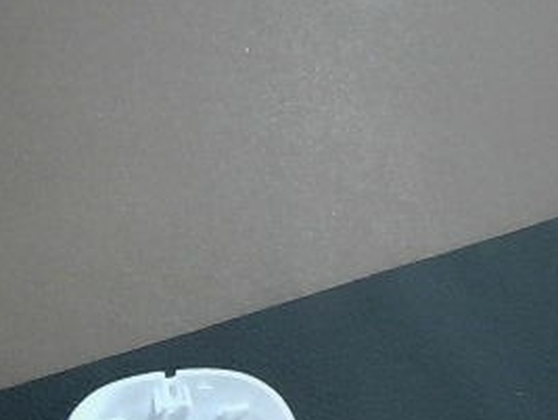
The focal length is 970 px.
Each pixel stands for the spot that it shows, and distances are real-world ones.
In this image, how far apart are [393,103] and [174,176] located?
73 mm

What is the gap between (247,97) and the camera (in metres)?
0.284

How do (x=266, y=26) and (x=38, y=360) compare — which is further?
(x=266, y=26)

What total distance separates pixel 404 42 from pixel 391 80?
15 mm

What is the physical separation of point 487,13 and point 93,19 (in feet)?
0.416

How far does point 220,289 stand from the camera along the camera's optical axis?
0.260 meters

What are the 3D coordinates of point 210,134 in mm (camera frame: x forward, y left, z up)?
(276, 20, 21)

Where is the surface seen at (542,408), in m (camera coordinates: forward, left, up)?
(0.268, -0.074, -0.056)

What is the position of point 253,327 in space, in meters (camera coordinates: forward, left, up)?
(0.257, 0.007, -0.031)

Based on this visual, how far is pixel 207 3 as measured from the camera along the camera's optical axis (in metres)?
0.293

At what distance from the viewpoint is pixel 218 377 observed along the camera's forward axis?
23.9 centimetres

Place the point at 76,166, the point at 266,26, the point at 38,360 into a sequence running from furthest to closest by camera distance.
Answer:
the point at 266,26, the point at 76,166, the point at 38,360

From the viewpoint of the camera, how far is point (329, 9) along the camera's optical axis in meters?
0.302

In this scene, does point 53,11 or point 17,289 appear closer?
point 17,289

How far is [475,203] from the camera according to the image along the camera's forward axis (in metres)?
0.288

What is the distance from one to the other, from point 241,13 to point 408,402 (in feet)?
0.410

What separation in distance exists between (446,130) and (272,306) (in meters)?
0.081

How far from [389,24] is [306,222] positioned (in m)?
0.075

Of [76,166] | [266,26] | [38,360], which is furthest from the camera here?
[266,26]

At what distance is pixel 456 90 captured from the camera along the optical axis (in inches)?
11.89

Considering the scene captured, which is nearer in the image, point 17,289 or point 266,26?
point 17,289

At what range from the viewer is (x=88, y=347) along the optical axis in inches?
9.67

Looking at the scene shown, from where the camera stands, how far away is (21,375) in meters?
0.239
